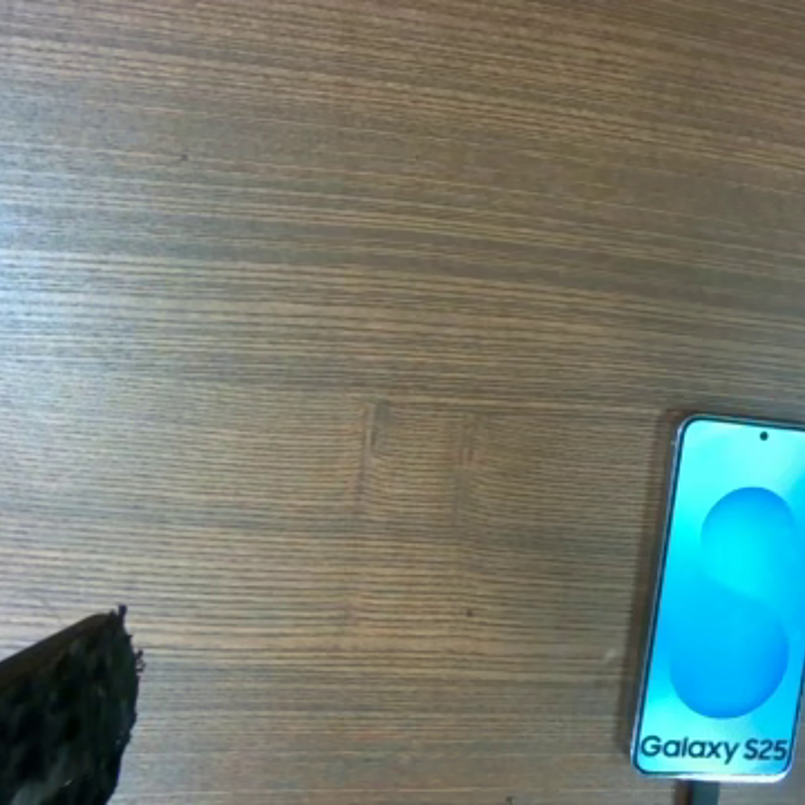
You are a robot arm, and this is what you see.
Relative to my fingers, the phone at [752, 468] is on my right.
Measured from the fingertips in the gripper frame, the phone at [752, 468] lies 0.104 m right, 0.076 m down and 0.174 m forward.
